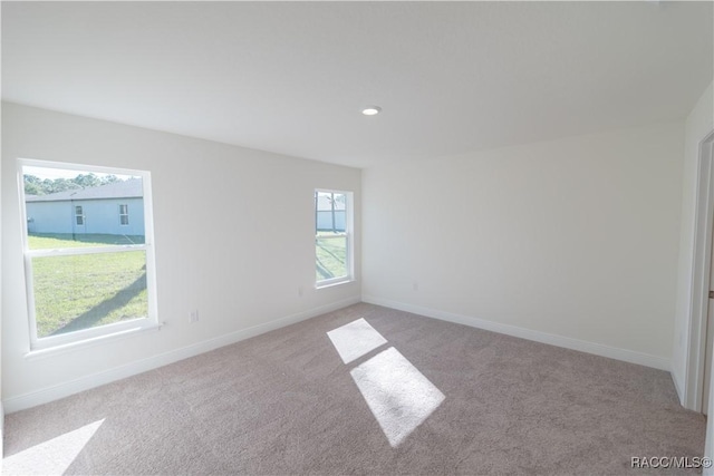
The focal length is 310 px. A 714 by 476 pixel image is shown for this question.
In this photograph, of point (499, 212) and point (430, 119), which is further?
point (499, 212)

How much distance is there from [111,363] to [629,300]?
16.5ft

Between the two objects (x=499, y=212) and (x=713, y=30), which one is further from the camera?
(x=499, y=212)

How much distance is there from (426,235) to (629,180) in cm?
234

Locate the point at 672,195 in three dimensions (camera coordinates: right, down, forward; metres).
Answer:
(2.94, -0.40, 2.89)

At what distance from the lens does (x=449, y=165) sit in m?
4.33

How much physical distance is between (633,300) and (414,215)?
106 inches

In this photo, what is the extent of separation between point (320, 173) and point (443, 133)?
207 cm

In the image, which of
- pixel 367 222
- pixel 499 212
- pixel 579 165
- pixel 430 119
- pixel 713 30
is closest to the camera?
pixel 713 30

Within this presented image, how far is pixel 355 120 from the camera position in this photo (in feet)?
9.00

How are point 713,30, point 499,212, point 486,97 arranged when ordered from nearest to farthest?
point 713,30, point 486,97, point 499,212

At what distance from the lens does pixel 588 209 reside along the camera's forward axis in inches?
131

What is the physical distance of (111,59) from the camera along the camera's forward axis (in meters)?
1.68

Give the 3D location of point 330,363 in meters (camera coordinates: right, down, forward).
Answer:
(-0.26, 1.27, 3.13)

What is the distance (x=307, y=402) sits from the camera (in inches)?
97.9

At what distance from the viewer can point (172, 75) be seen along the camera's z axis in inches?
73.4

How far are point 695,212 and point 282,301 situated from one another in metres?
4.18

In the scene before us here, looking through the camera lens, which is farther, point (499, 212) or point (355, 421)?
point (499, 212)

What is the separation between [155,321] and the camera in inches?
123

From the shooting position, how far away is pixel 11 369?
2346 millimetres

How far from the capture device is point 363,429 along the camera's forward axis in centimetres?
217

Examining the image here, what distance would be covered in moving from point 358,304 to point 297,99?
372 cm

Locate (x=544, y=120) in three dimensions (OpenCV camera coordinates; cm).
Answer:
(169, -105, 279)
